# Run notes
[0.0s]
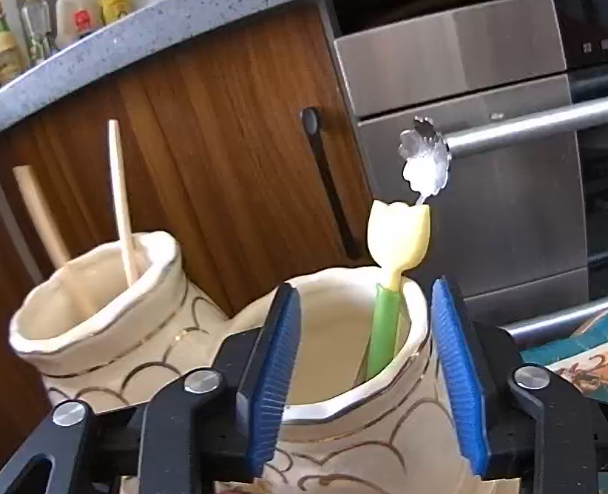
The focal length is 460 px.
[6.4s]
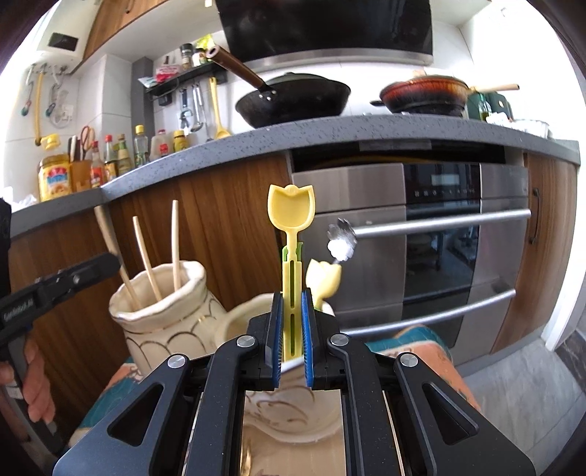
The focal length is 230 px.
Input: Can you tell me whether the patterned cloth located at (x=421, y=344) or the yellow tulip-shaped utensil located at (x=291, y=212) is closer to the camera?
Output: yellow tulip-shaped utensil
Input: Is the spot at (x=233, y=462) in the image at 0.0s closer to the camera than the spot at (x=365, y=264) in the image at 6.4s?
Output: Yes.
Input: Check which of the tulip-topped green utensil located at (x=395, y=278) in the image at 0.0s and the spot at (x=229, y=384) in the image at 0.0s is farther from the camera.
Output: tulip-topped green utensil located at (x=395, y=278) in the image at 0.0s
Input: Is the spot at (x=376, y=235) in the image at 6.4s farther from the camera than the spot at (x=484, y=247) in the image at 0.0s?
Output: No.
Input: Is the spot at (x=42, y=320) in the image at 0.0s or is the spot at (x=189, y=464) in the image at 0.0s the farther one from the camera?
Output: spot at (x=42, y=320) in the image at 0.0s
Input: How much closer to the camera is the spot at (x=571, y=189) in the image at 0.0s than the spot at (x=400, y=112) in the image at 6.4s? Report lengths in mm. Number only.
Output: 198
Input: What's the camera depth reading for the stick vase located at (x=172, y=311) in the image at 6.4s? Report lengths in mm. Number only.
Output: 117
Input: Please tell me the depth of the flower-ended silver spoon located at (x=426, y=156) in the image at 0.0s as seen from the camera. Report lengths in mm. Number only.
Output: 154
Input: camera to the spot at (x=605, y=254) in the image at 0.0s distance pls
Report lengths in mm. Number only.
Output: 415
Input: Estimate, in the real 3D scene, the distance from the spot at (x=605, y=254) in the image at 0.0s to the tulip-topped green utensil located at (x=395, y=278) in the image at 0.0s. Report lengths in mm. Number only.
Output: 383
